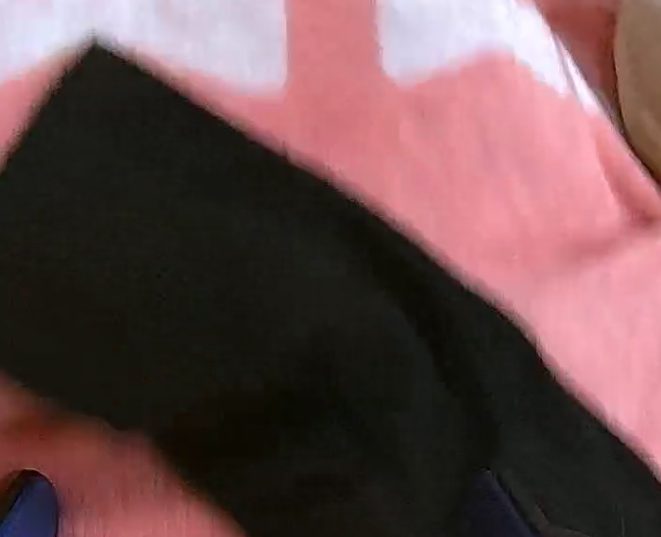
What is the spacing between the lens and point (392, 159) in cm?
18.6

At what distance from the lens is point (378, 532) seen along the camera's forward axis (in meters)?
0.129

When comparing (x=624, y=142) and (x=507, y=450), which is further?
(x=624, y=142)

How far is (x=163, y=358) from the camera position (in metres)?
0.120

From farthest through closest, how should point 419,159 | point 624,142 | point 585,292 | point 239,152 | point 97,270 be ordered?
1. point 624,142
2. point 585,292
3. point 419,159
4. point 239,152
5. point 97,270

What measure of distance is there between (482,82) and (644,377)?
141 millimetres

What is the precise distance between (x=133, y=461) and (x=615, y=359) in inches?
7.56

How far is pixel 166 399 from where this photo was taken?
0.120 metres

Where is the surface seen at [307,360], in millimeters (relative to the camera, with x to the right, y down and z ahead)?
(-5, 21, 133)

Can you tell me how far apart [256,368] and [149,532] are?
4.3cm

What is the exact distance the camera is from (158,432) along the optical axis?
119 mm

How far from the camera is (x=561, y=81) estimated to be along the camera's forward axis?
25.0 centimetres

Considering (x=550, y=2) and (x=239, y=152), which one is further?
(x=550, y=2)

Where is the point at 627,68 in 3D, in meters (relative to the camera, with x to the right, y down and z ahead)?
(0.192, -0.131, 0.327)

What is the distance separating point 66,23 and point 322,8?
7.9 centimetres

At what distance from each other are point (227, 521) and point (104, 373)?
4.3 centimetres

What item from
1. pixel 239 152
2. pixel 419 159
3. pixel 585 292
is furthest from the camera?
pixel 585 292

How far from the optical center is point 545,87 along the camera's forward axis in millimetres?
237

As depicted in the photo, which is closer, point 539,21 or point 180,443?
point 180,443

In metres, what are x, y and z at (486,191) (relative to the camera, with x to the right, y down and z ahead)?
(0.058, -0.029, 0.212)

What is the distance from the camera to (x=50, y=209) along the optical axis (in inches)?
4.51

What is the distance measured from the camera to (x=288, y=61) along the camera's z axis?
16.4 centimetres

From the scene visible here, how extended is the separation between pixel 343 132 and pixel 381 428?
8.8 cm
